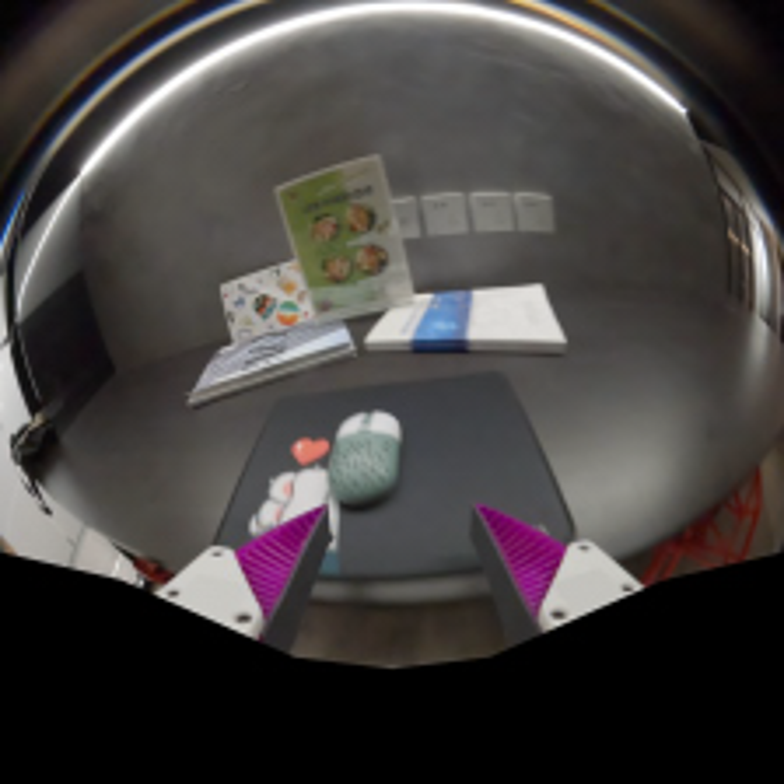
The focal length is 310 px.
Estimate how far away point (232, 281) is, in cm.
60.4
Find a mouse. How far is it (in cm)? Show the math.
Location: (365, 453)
Edge pixels: (330, 458), (397, 458)
Apparent size = 397 − 330 = 67 px
True size ≈ 5.7 cm
Depth = focal length × true size ÷ apparent size = 310 × 5.7 ÷ 67 = 26.4 cm
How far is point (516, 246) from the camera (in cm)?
58.3
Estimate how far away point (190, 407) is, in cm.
43.5
